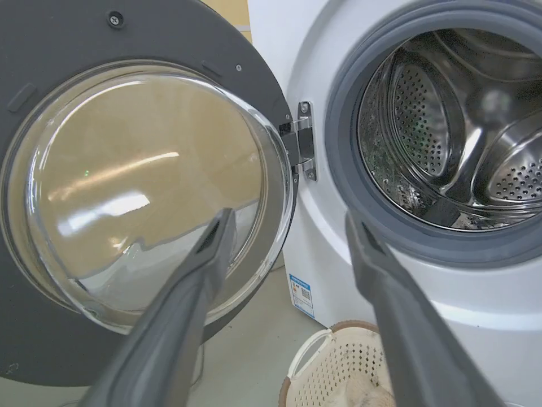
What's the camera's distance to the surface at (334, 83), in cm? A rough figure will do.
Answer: Approx. 41 centimetres
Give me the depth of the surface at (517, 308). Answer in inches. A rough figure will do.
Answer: Approx. 13 inches
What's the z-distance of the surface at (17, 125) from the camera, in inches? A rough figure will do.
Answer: Approx. 12 inches
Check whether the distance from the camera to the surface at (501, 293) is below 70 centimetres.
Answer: Yes
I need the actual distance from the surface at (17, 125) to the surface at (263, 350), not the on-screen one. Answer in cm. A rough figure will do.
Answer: Approx. 64 centimetres
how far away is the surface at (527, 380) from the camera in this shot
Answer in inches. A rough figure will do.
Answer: Approx. 13 inches
